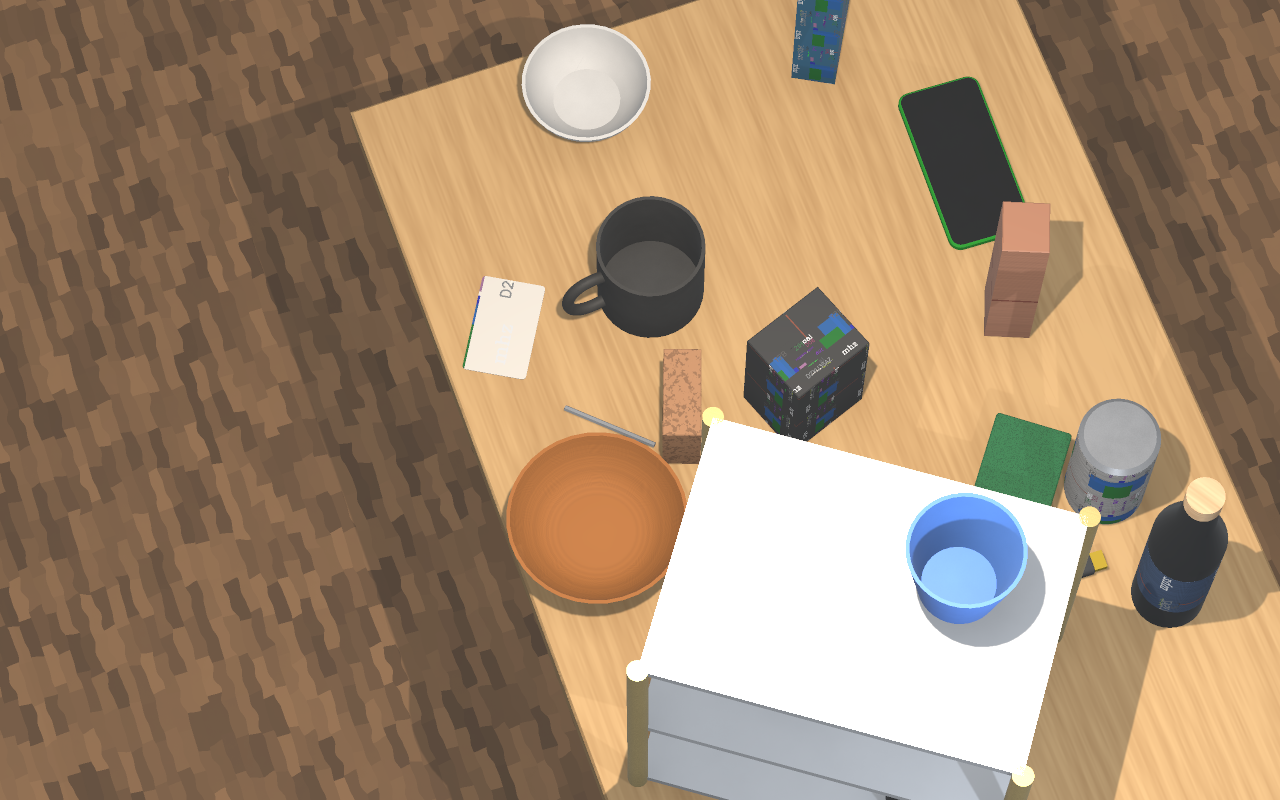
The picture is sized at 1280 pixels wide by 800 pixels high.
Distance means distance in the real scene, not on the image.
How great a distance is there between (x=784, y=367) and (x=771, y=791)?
33.8cm

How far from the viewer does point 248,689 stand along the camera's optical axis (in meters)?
3.938

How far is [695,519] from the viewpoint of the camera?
2.893 metres

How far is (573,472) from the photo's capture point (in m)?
3.195

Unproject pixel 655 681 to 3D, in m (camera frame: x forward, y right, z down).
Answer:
(2.991, 0.012, 0.216)

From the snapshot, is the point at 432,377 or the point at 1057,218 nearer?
the point at 1057,218

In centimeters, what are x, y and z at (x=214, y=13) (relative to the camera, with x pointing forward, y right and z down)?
(421.9, -46.2, -41.9)

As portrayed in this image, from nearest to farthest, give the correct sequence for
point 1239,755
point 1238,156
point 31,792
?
point 1239,755, point 31,792, point 1238,156

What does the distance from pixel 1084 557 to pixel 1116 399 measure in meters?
0.195

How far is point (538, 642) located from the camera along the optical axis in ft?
12.980

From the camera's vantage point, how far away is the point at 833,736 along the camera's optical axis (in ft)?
9.760

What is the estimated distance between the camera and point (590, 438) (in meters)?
3.181

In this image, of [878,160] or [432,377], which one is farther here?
[432,377]

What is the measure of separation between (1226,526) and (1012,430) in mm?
192

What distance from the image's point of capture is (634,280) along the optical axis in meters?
3.268

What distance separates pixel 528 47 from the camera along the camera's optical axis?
4.203 metres

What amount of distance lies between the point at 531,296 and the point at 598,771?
0.417m
